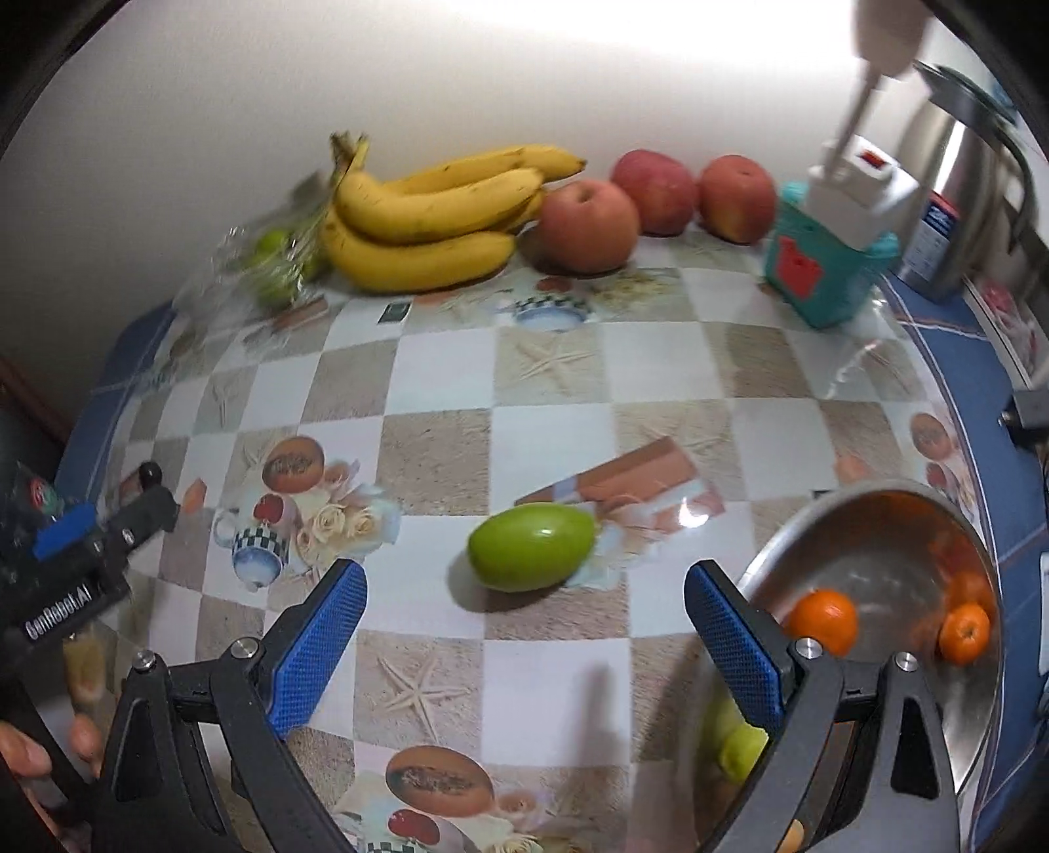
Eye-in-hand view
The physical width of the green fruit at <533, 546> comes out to 3.6 cm.
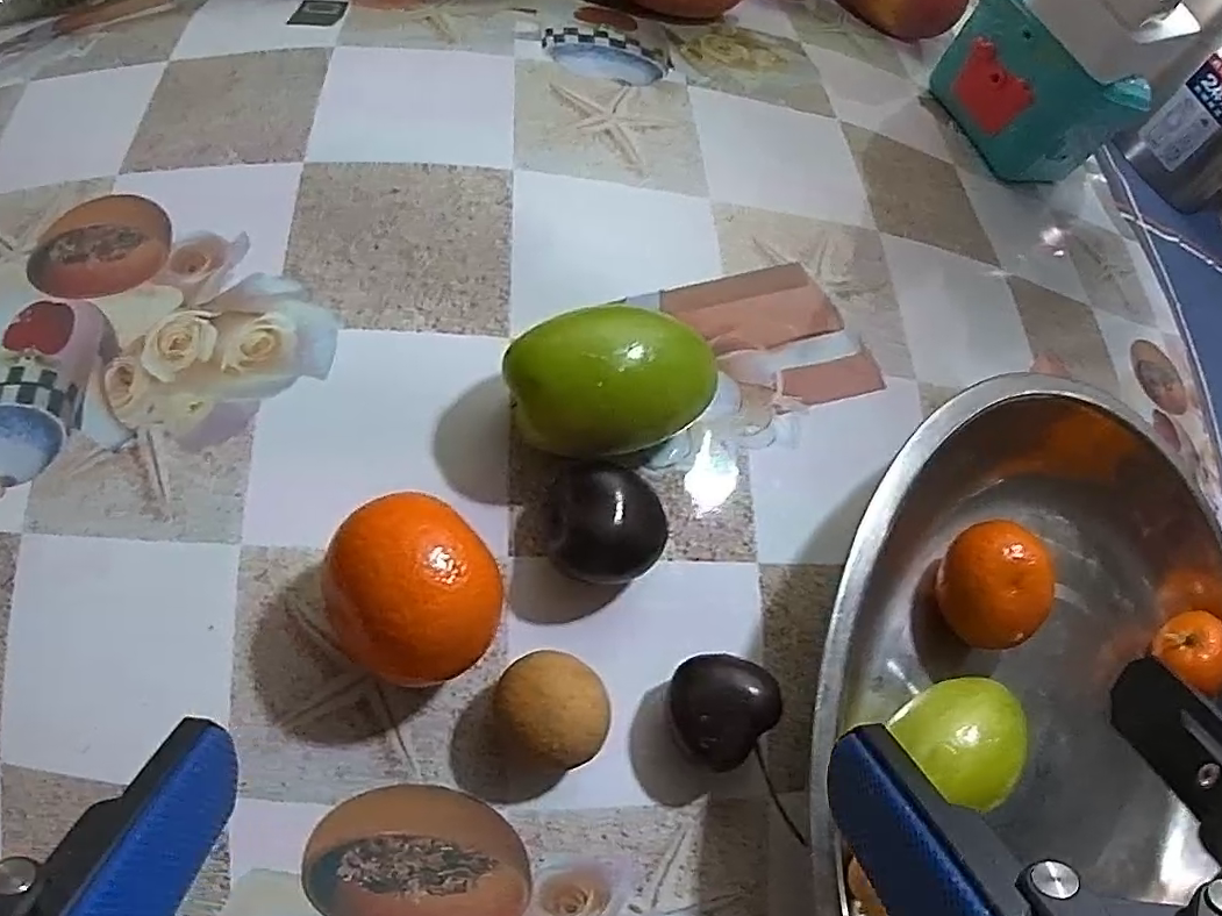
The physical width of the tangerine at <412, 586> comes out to 3.7 cm.
